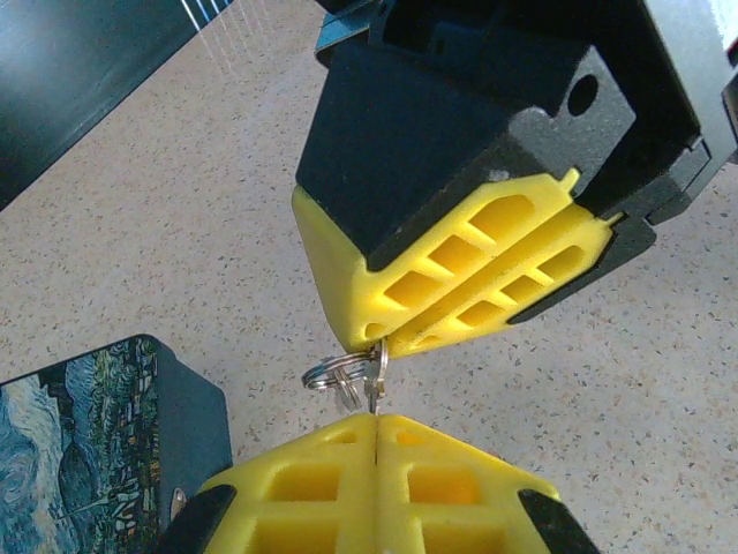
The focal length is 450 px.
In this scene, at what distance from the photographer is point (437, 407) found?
246 mm

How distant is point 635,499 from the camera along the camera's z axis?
0.205 meters

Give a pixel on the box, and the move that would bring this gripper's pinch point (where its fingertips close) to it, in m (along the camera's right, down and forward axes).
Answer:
[105, 451], offset (-0.114, 0.041, 0.097)

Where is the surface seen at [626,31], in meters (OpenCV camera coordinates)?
(0.036, -0.034, 0.061)

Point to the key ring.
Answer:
(333, 366)

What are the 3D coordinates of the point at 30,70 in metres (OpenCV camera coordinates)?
(-0.319, -0.193, 0.419)

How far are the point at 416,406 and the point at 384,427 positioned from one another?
17.4cm

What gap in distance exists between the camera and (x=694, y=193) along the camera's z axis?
8.8 centimetres

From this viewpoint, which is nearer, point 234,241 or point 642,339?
point 642,339

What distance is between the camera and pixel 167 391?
0.675ft

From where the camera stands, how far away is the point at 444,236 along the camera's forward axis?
76mm

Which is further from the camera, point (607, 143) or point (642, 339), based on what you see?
point (642, 339)

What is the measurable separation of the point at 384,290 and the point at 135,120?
472 mm

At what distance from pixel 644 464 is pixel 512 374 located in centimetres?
7.2

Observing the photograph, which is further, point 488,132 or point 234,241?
point 234,241

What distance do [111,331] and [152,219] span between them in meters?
0.102

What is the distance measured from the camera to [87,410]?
0.202m

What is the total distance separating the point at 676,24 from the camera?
0.193ft

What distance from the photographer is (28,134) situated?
434 millimetres
